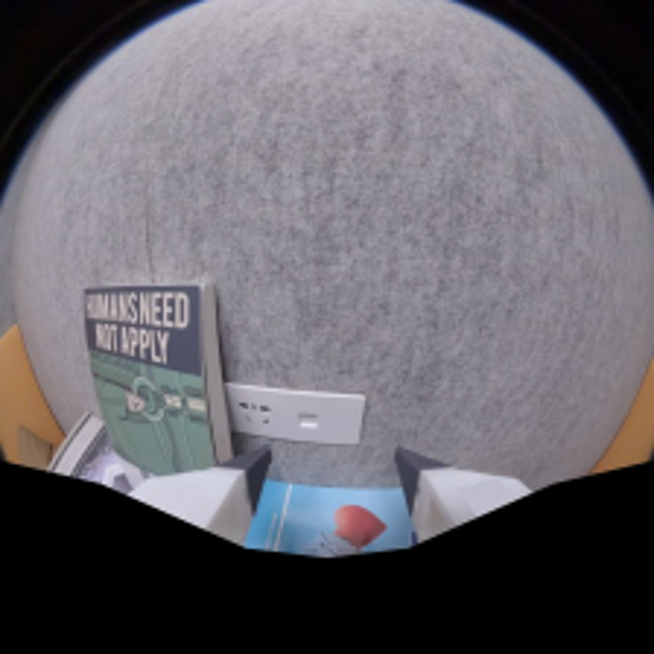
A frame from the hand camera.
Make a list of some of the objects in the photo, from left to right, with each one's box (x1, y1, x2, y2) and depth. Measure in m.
1. green book: [85, 283, 234, 476], 0.133 m
2. white power outlet: [225, 382, 365, 444], 0.174 m
3. blue book: [245, 479, 415, 558], 0.180 m

